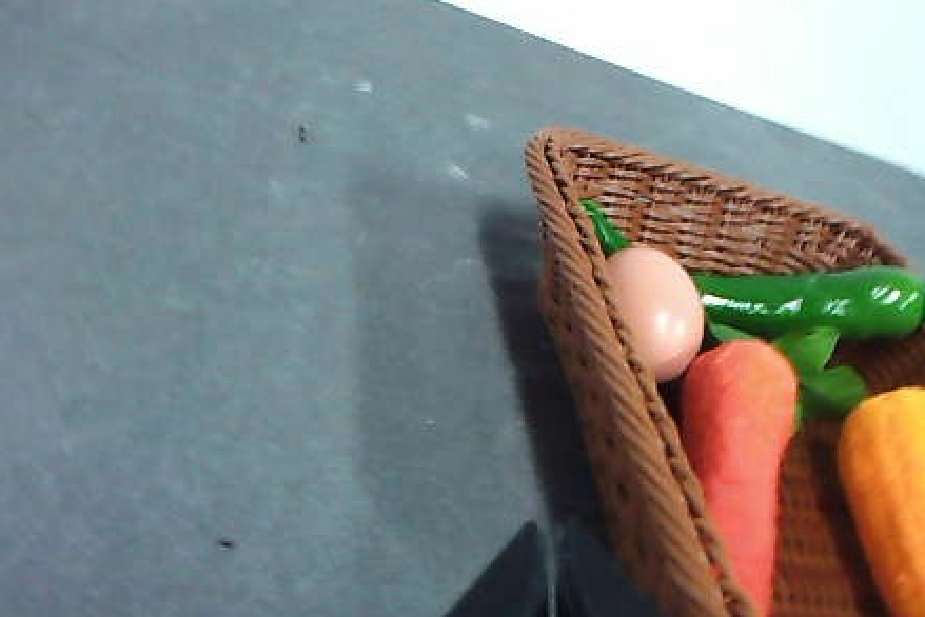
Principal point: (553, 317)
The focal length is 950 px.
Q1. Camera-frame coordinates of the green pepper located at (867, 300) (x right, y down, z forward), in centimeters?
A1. [13.5, -0.7, 41.3]

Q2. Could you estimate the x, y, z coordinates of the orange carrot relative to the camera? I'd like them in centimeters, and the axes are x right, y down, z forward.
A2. [6.4, 2.4, 32.7]

